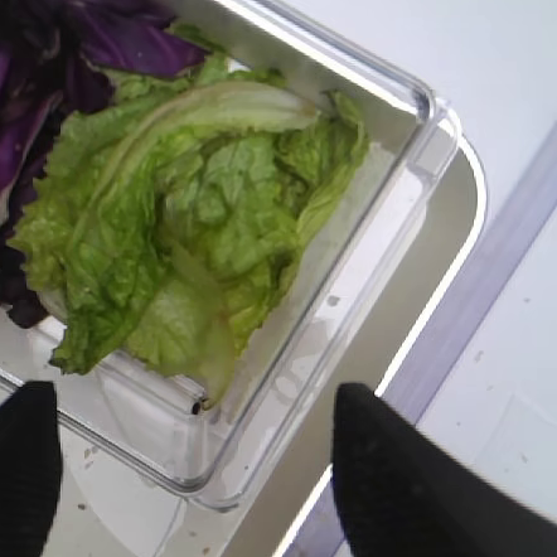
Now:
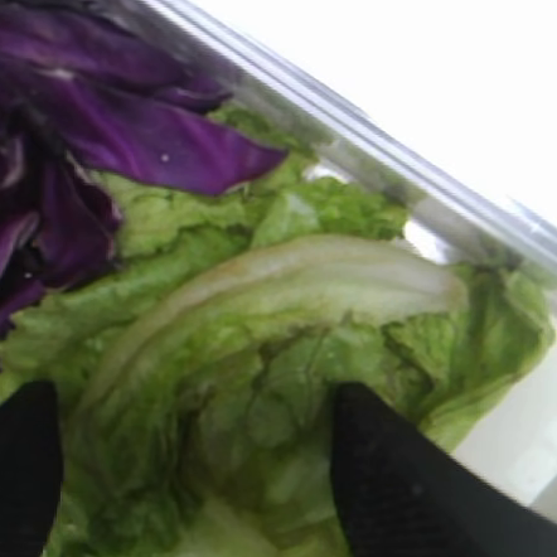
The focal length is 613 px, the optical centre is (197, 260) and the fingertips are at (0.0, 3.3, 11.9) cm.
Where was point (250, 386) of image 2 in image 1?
[196, 178]
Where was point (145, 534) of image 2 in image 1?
[136, 281]
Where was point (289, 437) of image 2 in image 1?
[222, 215]
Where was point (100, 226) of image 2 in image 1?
[102, 92]
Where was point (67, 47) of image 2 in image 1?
out of view
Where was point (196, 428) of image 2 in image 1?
[164, 208]
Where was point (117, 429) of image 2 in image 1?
[116, 208]
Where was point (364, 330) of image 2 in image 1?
[261, 139]
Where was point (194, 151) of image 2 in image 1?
[157, 50]
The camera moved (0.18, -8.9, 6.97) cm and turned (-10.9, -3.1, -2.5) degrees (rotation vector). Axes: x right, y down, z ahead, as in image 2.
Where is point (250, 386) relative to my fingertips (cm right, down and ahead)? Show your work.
Same point in image 1: (196, 178)
Lens distortion: small
Corrected for the turn = (196, 178) rotated by (10.9, 3.1, 2.5) degrees = (236, 55)
Parallax in y = 55 - 386 = -331 px
Pixels from centre = 55 - 260 = -205 px
Depth = (focal length * move down - pixels from centre * move ahead) / parallax = (613 * (-8.9) - (-205) * 6.97) / (-331) = (-5455.7 - (-1428.85)) / (-331) = -4026.85 / (-331) = 12.2 cm
Right of the camera = (x - centre x) * depth / focal length = (250 - 197) * 12.2 / 613 = 1.1 cm
Down from the camera = (y - centre y) * depth / focal length = (386 - 260) * 12.2 / 613 = 2.5 cm
Offset = (right, down, depth) - fingertips = (1.1, 2.5, 12.2) - (0.0, 3.3, 11.9) = (1.1, -0.8, 0.3) cm
Would the fingertips close on that exact spot? maybe
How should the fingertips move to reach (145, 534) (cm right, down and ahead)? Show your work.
Same point in image 1: (136, 281)
Lens distortion: small
Corrected for the turn = (136, 281) rotated by (10.9, 3.1, 2.5) degrees = (171, 162)
Parallax in y = 162 - 534 = -372 px
Pixels from centre = 162 - 260 = -98 px
Depth = (focal length * move down - pixels from centre * move ahead) / parallax = (613 * (-8.9) - (-98) * 6.97) / (-372) = (-5455.7 - (-683.06)) / (-372) = -4772.64 / (-372) = 12.8 cm
Right of the camera = (x - centre x) * depth / focal length = (145 - 197) * 12.8 / 613 = -1.1 cm
Down from the camera = (y - centre y) * depth / focal length = (534 - 260) * 12.8 / 613 = 5.7 cm
Offset = (right, down, depth) - fingertips = (-1.1, 5.7, 12.8) - (0.0, 3.3, 11.9) = (-1.1, 2.4, 0.9) cm
Would the fingertips close on that exact spot? no
